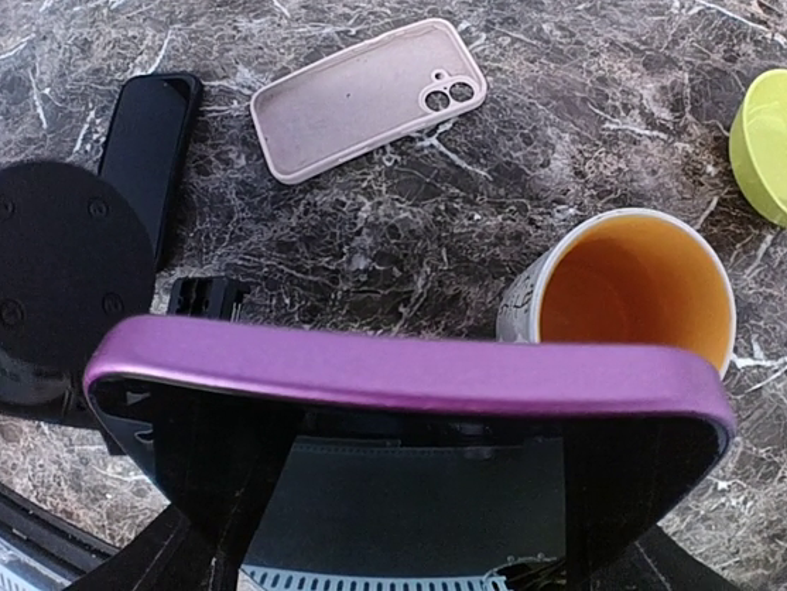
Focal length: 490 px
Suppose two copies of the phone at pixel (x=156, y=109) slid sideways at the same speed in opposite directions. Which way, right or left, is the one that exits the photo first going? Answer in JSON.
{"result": "left"}

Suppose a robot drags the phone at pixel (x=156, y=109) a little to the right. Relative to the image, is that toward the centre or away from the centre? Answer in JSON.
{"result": "toward the centre"}

